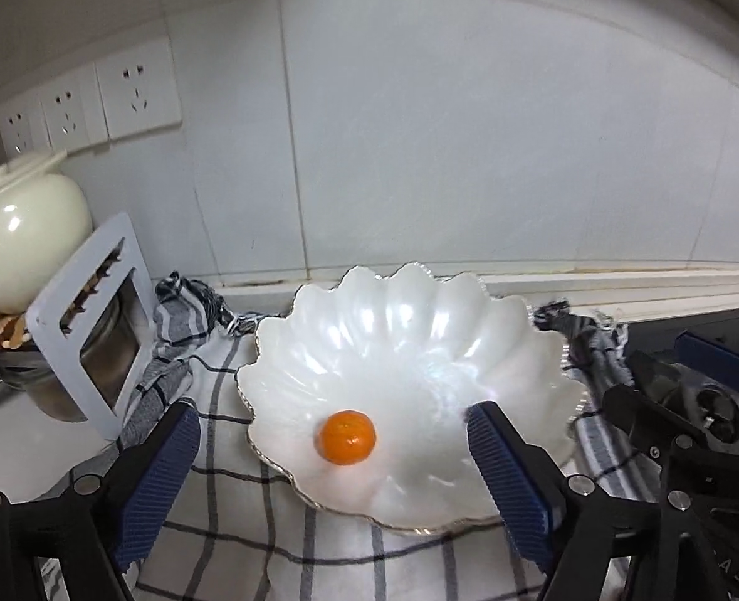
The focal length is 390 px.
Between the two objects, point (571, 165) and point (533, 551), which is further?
point (571, 165)

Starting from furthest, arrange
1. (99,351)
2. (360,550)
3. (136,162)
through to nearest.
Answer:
(136,162) → (99,351) → (360,550)

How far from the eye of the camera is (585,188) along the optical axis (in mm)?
393

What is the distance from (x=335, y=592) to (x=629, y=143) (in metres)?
0.534

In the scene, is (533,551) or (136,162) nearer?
(533,551)

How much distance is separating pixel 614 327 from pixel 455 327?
0.221 metres

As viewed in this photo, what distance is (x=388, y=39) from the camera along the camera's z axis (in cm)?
29.2

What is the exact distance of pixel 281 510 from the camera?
10.54 inches

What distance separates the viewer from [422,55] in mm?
303

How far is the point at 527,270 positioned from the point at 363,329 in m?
0.224

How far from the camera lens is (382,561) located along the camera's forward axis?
0.237 metres

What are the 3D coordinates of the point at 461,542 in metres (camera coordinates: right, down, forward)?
(0.074, 0.183, 0.247)

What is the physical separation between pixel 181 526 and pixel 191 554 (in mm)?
27

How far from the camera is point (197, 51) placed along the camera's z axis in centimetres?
27.8

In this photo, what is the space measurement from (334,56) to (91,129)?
26.3cm

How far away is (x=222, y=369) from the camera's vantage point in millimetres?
393

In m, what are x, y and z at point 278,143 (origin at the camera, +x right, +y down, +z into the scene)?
(-0.086, -0.153, 0.346)

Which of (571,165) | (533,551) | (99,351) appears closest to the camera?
(533,551)

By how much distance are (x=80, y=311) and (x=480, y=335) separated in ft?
1.285

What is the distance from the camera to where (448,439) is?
1.042 ft

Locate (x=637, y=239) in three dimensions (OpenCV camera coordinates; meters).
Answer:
(0.376, -0.083, 0.439)

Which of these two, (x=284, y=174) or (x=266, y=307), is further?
(x=266, y=307)

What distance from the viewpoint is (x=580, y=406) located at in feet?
0.877
